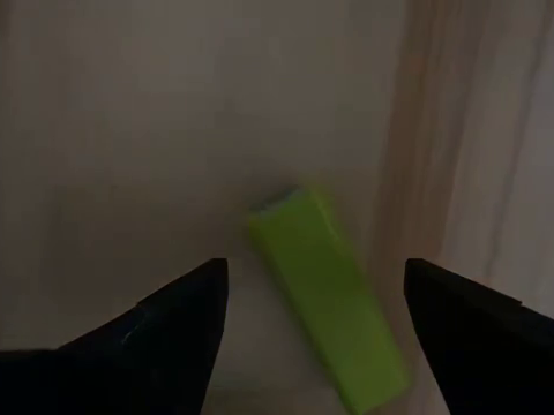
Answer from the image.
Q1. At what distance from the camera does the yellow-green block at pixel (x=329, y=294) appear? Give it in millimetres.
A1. 110

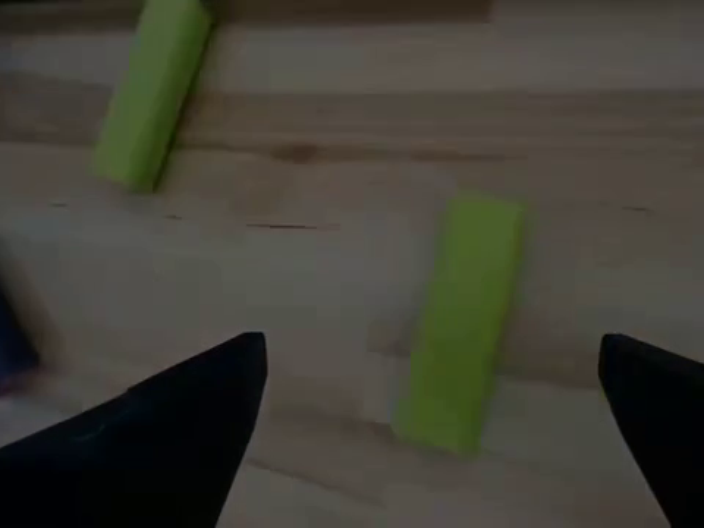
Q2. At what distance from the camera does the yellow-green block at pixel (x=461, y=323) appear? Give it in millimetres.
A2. 138

